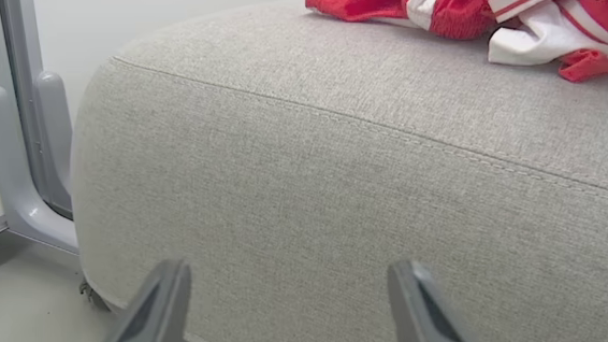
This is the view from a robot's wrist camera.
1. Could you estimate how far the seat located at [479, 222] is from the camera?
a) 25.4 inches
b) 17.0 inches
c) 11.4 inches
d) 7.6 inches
c
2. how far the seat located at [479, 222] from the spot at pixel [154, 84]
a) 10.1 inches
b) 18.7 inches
a
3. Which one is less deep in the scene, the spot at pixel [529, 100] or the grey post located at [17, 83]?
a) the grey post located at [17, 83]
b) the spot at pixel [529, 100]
b
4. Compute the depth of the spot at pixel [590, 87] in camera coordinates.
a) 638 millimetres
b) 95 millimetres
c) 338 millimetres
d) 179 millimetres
c
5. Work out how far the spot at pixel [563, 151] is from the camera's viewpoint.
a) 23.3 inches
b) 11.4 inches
b
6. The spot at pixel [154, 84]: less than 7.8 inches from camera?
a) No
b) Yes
a
